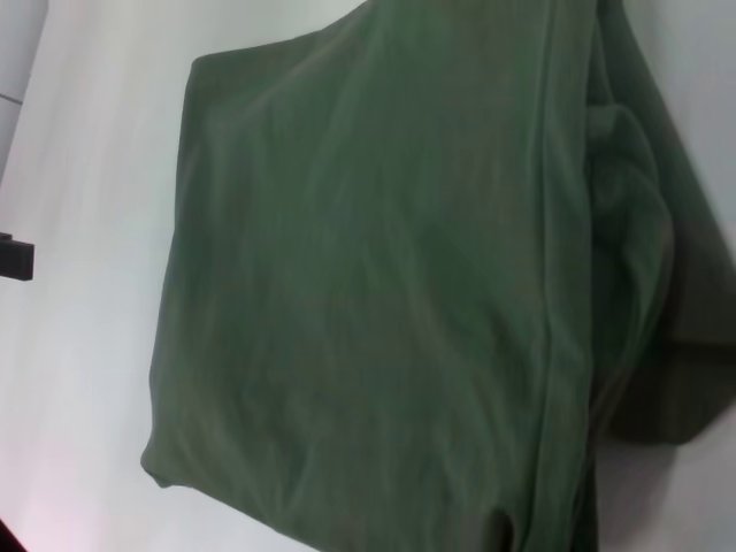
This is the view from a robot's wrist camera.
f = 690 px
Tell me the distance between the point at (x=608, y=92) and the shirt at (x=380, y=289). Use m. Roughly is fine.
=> 0.10
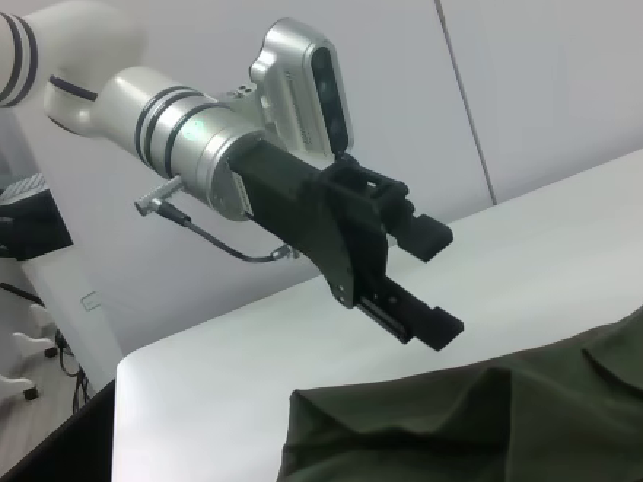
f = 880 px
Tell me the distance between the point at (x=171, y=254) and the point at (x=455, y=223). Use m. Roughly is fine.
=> 0.28
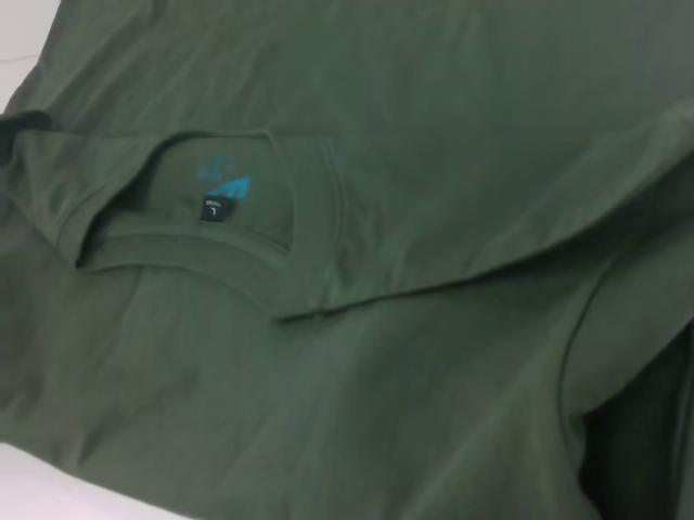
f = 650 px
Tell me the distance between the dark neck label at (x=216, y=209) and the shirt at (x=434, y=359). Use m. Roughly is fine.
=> 0.16
